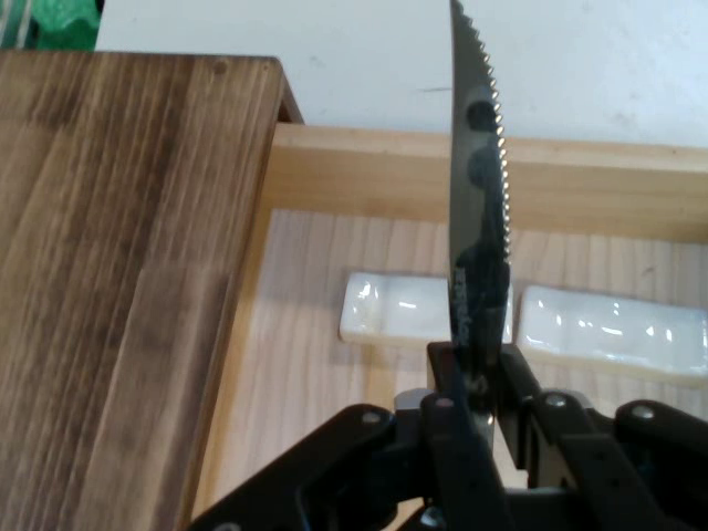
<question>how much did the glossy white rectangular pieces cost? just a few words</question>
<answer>can't tell from the photo</answer>
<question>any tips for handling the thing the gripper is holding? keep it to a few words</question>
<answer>keep clear of the sharp edge</answer>
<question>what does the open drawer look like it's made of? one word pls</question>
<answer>wood</answer>
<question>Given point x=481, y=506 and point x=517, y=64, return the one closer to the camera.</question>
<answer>Point x=481, y=506</answer>
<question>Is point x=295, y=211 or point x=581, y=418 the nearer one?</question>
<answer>Point x=581, y=418</answer>
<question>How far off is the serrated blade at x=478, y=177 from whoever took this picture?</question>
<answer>~15 centimetres</answer>
